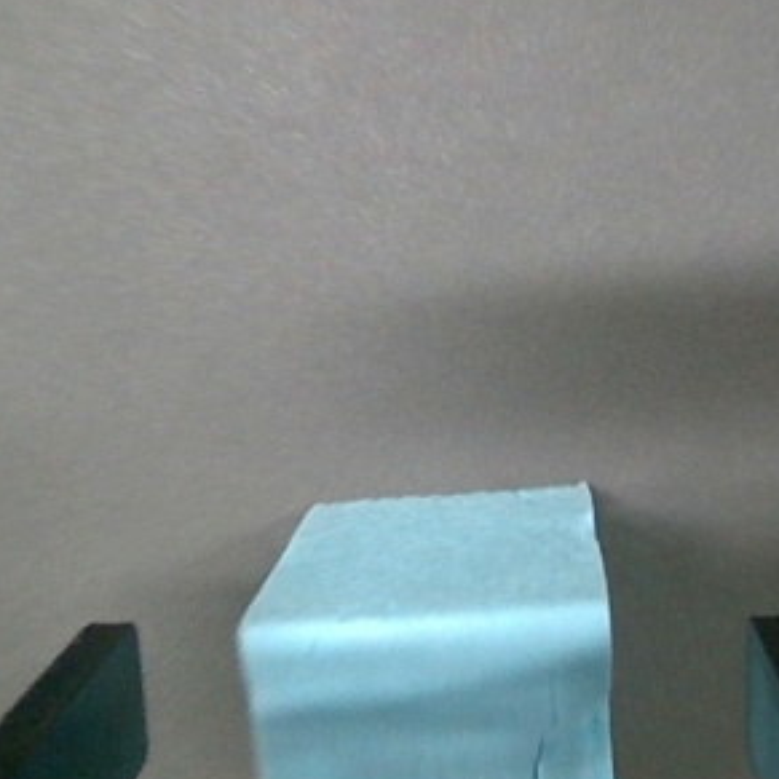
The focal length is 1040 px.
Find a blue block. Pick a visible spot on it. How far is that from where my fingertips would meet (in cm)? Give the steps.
Where the fingertips would meet: pixel (449, 687), depth ≈ 16.4 cm
Blue block: pixel (426, 638), depth ≈ 15.3 cm
Forward = object depth - fingertip depth = 15.3 - 16.4 = -1.1 cm
Right of the fingertips ≈ -0.3 cm
Down from the fingertips ≈ -1.2 cm
Total distance = √(forward² + right² + down²) = √((-1.1)² + (-0.3)² + (-1.2)²) = 1.7 cm
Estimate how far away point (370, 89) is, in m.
0.201
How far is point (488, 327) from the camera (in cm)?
20.5
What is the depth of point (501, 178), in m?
0.202
